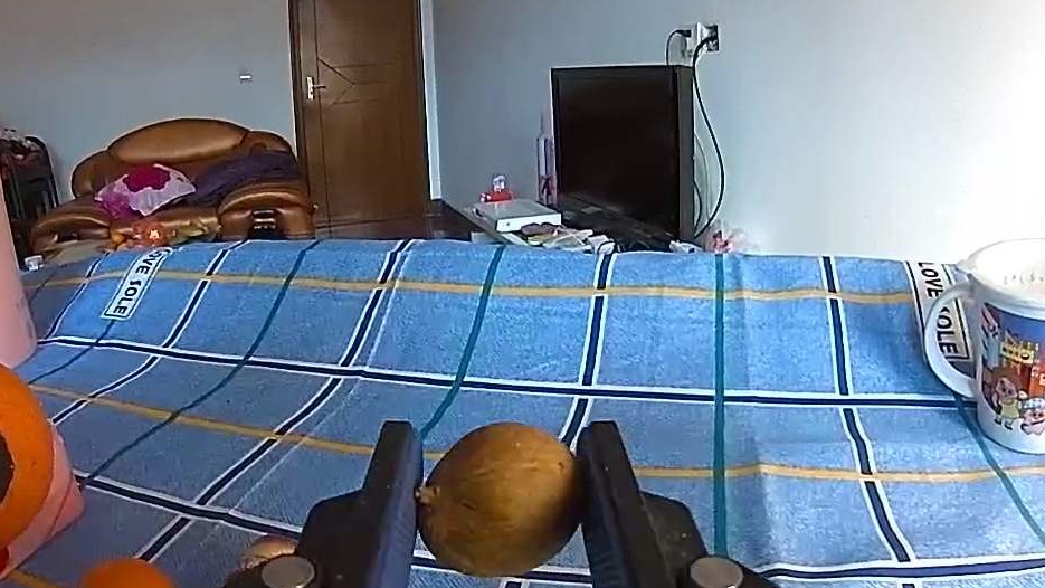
<question>Suppose the cartoon mug leans over sideways onto the brownish-green round fruit @ 500,501. Which side of the cartoon mug should be propped, left or right, camera's view?</question>
<answer>Left</answer>
<question>To slide the cartoon mug away from the centre of the photo, which side of it should I push, right or left?</question>
<answer>Left</answer>
<question>Which of the cartoon mug or the brownish-green round fruit @ 500,501 could the wrist camera touch with a longer straight move?</question>
<answer>The cartoon mug</answer>
<question>Reading the picture as a north-up map, is the brownish-green round fruit @ 500,501 further south than the cartoon mug?</question>
<answer>Yes</answer>
<question>If you scatter-plot the objects' pixel coordinates on matplotlib's default y-up axes without inverting them, which of the cartoon mug or the brownish-green round fruit @ 500,501 is plotted lower?</question>
<answer>The cartoon mug</answer>
